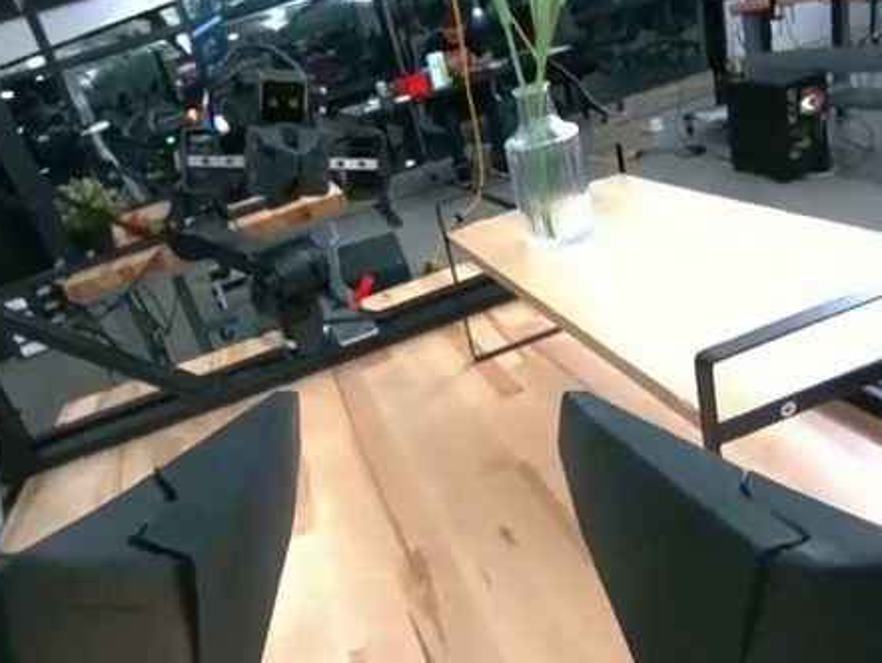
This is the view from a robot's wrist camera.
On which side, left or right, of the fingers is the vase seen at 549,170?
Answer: Right
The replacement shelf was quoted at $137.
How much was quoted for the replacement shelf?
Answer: The replacement shelf was quoted at $137.
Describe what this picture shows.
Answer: Two dark gripper fingers reach over a wooden work surface with a raised shelf holding a glass vase of green stems, while robotic equipment and a dim workspace fill the background.
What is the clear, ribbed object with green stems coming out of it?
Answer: A glass vase
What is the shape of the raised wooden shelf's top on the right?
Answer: Flat and rectangular
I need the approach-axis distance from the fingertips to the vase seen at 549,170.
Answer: 42.6cm
